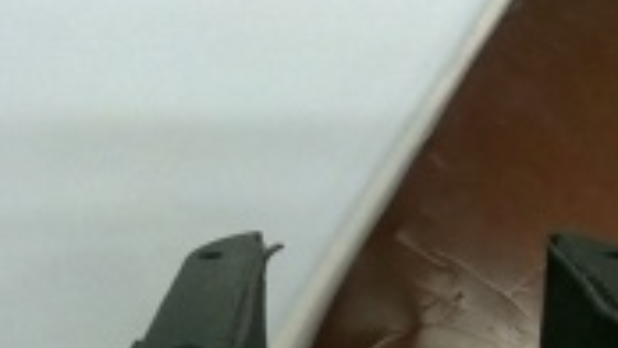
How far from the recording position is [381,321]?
0.414 feet

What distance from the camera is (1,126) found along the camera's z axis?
0.478ft

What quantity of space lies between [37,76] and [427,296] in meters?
0.086

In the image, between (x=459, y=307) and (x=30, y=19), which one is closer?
(x=459, y=307)

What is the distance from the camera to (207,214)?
0.460 ft

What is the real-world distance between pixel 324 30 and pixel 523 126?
48 mm

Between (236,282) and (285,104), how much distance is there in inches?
2.98

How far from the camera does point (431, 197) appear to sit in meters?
0.142

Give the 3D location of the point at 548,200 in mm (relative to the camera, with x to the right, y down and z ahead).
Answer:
(46, 5, 146)

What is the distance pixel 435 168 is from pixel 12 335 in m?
0.079

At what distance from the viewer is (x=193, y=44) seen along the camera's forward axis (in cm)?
16.4

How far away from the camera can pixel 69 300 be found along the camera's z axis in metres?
0.127

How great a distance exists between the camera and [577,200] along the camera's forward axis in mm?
147

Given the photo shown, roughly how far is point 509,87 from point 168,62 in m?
0.071

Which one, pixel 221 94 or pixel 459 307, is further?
pixel 221 94

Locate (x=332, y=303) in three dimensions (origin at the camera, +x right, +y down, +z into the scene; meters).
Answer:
(0.004, 0.022, 0.127)

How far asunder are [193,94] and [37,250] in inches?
1.73

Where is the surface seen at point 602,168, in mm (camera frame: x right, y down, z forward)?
(59, -1, 153)

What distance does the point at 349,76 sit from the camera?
0.538 ft

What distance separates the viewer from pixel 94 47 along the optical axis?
160 mm

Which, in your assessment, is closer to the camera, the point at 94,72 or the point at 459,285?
the point at 459,285
